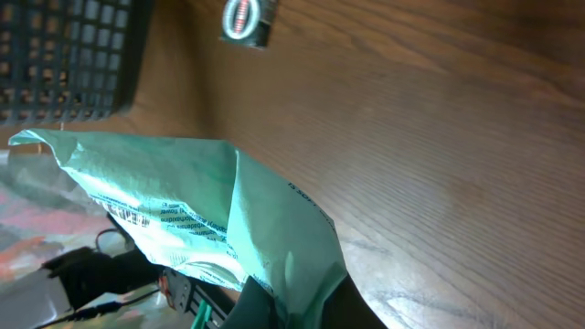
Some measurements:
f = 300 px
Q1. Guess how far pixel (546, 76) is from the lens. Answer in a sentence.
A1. Pixel (546, 76) sits 22.4 centimetres from the camera.

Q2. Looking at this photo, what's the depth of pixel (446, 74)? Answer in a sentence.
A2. The depth of pixel (446, 74) is 26.3 centimetres.

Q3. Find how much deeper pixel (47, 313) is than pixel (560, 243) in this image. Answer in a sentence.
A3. Along the viewing axis, pixel (47, 313) lies beyond pixel (560, 243) by 14.5 centimetres.

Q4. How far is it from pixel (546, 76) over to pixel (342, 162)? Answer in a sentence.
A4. A string stretched from pixel (546, 76) to pixel (342, 162) would measure 18.4 centimetres.

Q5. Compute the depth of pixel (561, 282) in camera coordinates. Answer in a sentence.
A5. From the look of it, pixel (561, 282) is 22.5 centimetres from the camera.

